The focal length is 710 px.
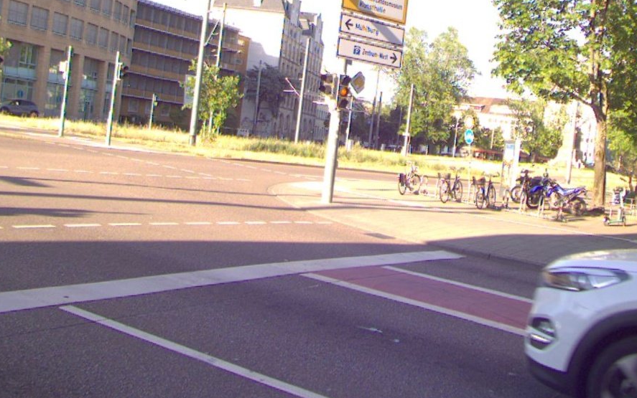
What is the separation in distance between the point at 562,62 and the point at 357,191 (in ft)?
27.9

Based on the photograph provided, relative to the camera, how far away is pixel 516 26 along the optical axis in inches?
1030

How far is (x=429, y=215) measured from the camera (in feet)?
58.9

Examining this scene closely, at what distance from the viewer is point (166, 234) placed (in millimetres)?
9825

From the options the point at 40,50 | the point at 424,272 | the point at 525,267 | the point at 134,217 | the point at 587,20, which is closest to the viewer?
the point at 424,272

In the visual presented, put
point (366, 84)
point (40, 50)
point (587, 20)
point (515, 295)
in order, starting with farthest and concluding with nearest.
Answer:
point (40, 50)
point (587, 20)
point (366, 84)
point (515, 295)

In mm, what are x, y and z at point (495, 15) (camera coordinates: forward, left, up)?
(26975, -6961, 6931)

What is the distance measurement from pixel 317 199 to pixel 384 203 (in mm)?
2731

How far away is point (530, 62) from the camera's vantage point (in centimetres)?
2560

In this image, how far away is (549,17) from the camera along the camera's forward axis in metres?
24.7

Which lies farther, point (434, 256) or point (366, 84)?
point (366, 84)

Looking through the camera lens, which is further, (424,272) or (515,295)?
(424,272)

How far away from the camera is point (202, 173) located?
22031mm

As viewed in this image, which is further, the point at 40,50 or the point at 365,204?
the point at 40,50

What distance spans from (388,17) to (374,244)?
7760 mm

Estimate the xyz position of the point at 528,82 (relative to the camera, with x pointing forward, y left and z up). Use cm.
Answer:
(2645, -805, 428)

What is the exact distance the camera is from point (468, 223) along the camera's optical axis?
17041mm

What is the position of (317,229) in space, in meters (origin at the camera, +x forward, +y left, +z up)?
(12.92, 0.01, -0.52)

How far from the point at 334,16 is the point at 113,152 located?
11.8m

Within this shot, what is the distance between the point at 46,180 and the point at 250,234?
5444 mm

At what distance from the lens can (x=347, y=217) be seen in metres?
15.4

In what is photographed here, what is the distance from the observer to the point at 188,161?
1032 inches

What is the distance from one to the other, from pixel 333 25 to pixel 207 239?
28.1 ft
